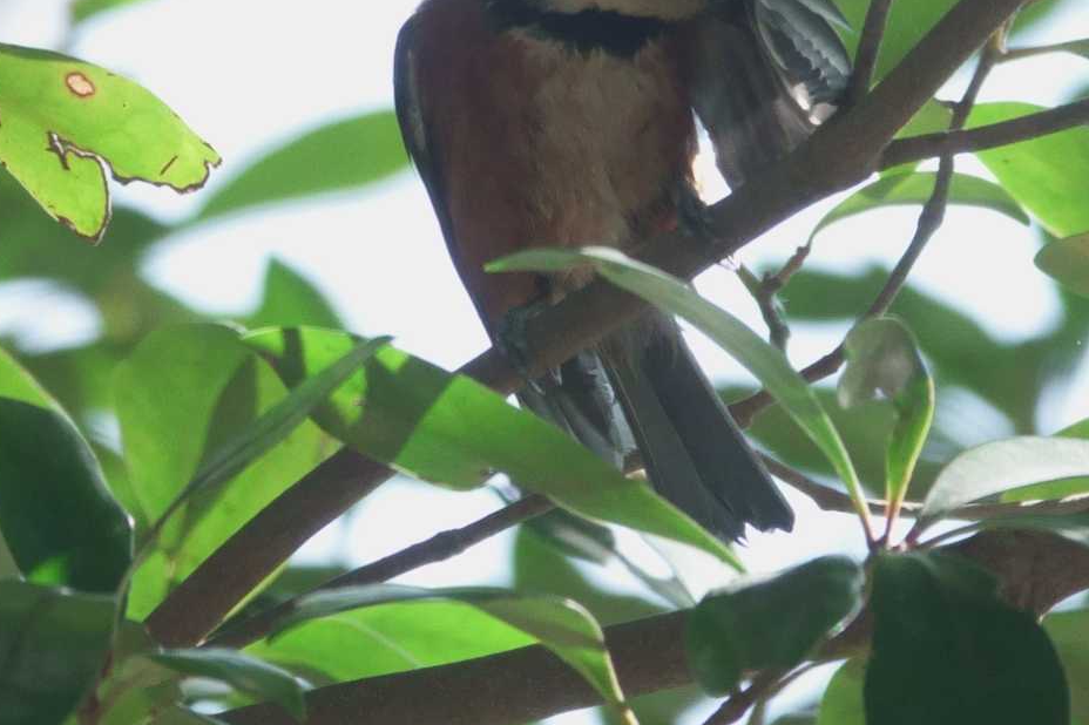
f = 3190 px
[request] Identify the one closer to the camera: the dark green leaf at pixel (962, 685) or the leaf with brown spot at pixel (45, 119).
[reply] the dark green leaf
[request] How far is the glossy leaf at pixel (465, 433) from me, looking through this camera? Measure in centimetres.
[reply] 48.6 cm
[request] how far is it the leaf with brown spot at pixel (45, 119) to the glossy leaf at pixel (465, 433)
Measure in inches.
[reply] 5.0 in
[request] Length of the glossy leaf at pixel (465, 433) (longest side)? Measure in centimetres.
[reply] 8.1 cm
